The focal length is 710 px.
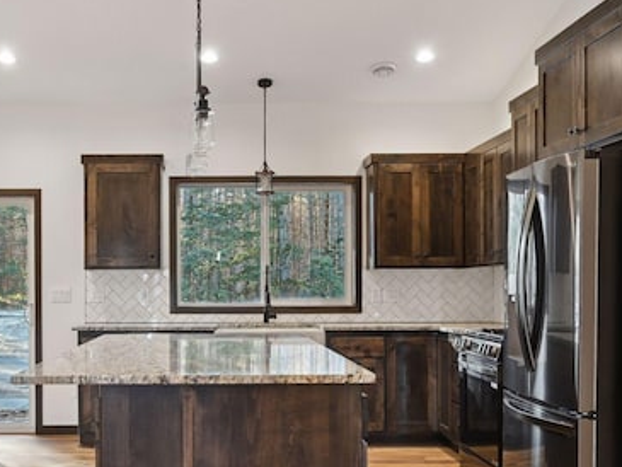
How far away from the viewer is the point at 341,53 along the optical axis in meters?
5.09

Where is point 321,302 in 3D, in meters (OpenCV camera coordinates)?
(0.08, 0.56, 5.73)

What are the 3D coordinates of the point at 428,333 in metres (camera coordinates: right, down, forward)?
(0.83, 0.72, 5.19)

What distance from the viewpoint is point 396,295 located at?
18.8ft

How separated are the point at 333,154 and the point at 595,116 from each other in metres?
2.71

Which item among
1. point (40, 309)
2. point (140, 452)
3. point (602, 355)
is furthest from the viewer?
point (40, 309)

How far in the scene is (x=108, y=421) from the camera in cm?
222

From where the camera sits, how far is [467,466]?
428 cm

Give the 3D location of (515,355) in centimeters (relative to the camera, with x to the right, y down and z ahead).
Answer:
(92, 56, 333)

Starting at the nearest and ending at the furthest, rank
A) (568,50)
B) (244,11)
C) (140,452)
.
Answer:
(140,452) → (568,50) → (244,11)

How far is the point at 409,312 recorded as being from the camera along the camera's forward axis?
5730 mm

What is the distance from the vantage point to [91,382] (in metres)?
2.01

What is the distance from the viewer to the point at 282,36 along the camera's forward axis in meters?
4.81

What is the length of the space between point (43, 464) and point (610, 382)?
11.1 feet

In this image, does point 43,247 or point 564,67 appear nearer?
point 564,67

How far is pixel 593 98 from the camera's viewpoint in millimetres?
3297

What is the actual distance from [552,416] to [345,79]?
3.16 meters

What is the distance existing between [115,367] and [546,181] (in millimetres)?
1965

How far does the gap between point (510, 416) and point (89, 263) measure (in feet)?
10.4

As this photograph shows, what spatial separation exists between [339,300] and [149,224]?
5.44 ft

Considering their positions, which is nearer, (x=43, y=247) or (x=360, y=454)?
(x=360, y=454)

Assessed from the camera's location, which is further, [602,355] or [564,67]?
[564,67]

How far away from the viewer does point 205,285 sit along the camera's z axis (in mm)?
5667
